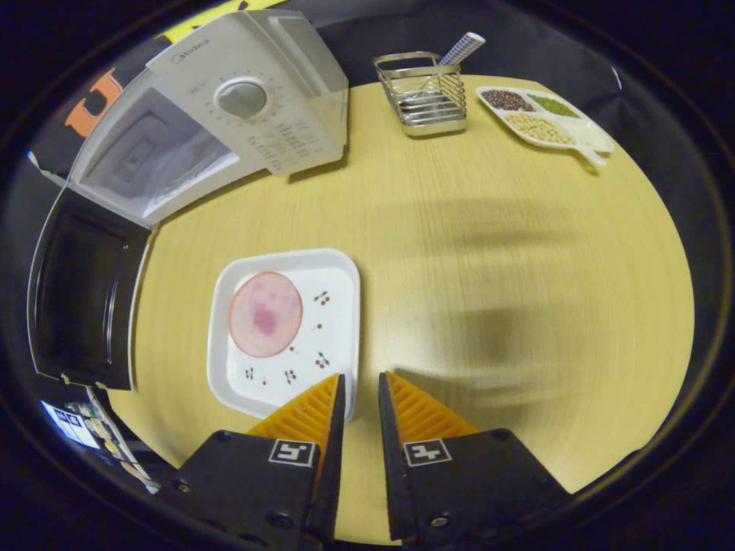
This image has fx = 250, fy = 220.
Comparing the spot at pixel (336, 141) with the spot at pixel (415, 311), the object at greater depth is the spot at pixel (336, 141).
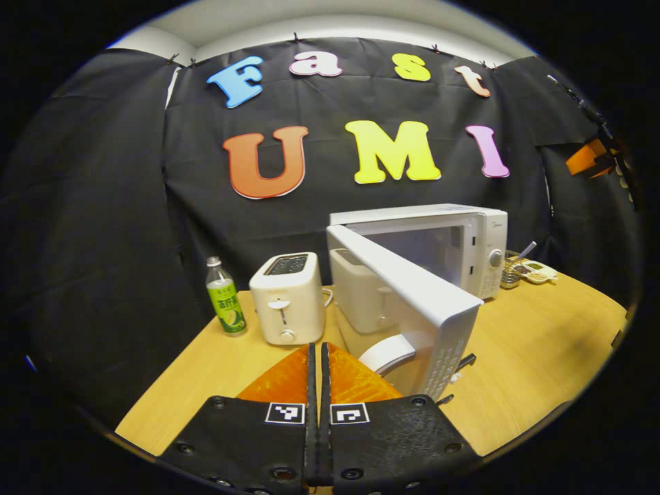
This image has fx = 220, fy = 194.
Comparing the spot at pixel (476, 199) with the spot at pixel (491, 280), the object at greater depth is the spot at pixel (476, 199).
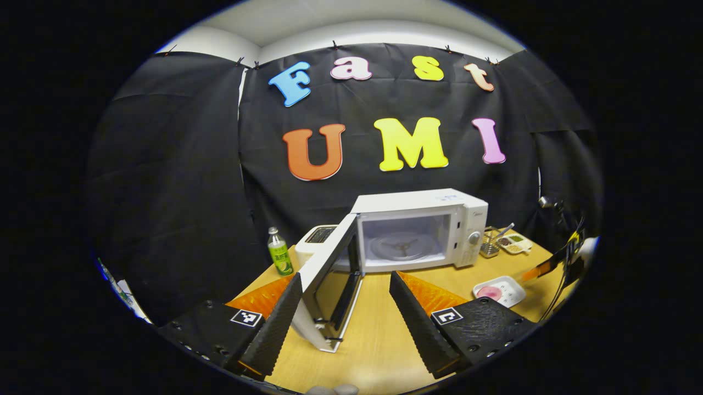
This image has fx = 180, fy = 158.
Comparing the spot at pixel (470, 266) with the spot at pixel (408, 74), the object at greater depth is the spot at pixel (408, 74).
